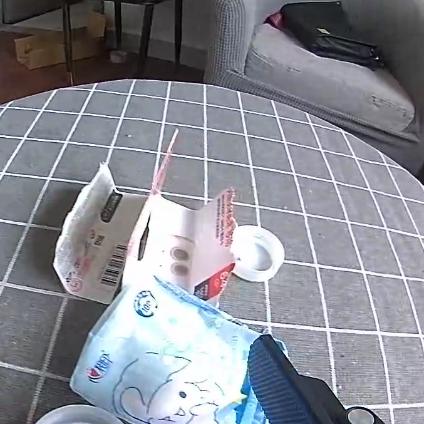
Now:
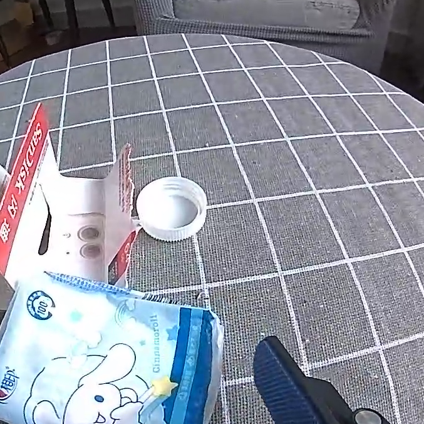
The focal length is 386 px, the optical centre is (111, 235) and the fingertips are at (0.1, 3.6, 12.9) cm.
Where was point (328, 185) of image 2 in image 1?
[373, 268]
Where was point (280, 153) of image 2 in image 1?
[340, 232]
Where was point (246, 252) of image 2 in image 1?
[304, 305]
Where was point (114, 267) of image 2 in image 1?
[204, 288]
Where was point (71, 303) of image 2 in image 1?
[171, 309]
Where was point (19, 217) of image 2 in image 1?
[133, 224]
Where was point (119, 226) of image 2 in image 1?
[214, 255]
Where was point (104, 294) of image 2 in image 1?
[198, 308]
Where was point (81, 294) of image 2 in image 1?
[179, 303]
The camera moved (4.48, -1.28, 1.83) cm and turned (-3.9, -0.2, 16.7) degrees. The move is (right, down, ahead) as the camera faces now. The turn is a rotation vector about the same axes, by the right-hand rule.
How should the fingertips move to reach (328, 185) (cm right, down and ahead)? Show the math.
Match in image 1: (373, 268)
Lens distortion: too large to triangulate
Depth by eye ~ 16.8 cm
Right of the camera ~ 10.7 cm
Down from the camera ~ -2.5 cm
Offset = (right, down, depth) - fingertips = (10.7, -2.5, 16.8) - (0.1, 3.6, 12.9) = (10.6, -6.1, 3.9) cm
Between the fingers? no
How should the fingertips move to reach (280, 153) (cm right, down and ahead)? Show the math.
Match in image 1: (340, 232)
Lens distortion: too large to triangulate
Depth by eye ~ 18.7 cm
Right of the camera ~ 8.9 cm
Down from the camera ~ -4.3 cm
Offset = (right, down, depth) - fingertips = (8.9, -4.3, 18.7) - (0.1, 3.6, 12.9) = (8.8, -7.9, 5.8) cm
Between the fingers? no
